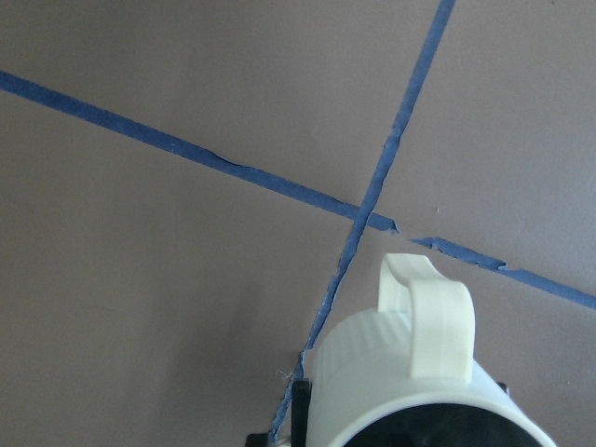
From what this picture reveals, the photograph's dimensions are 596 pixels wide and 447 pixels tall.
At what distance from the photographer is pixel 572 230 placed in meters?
0.34

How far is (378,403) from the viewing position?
0.13 m

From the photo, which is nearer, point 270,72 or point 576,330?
point 270,72

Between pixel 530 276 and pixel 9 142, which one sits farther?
pixel 530 276

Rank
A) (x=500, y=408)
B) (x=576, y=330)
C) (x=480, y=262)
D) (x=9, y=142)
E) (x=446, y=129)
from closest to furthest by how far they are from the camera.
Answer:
1. (x=500, y=408)
2. (x=9, y=142)
3. (x=446, y=129)
4. (x=480, y=262)
5. (x=576, y=330)

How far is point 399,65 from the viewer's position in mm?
286

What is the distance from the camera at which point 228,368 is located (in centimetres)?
30.3

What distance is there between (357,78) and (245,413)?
245 mm

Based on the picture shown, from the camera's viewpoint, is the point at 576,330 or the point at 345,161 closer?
the point at 345,161

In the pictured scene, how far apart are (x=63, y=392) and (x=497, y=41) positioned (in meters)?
0.37

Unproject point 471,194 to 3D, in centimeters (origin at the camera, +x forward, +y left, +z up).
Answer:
(31.5, -12.6, 2.3)

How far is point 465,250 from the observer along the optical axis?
1.059 feet

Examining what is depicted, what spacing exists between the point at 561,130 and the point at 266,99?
0.720 feet

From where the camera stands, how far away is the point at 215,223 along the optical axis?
0.925ft

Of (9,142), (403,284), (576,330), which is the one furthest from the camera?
(576,330)

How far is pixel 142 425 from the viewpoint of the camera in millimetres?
299

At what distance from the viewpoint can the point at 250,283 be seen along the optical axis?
0.29 m

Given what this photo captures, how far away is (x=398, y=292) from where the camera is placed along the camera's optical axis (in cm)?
18.6

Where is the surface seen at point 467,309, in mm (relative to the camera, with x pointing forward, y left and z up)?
(144, -56, -28)

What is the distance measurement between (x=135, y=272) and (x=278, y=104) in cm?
14.1

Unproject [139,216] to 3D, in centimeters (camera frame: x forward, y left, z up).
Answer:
(27.2, 10.0, 0.6)

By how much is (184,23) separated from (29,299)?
0.19 metres

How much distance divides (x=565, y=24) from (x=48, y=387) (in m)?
0.43
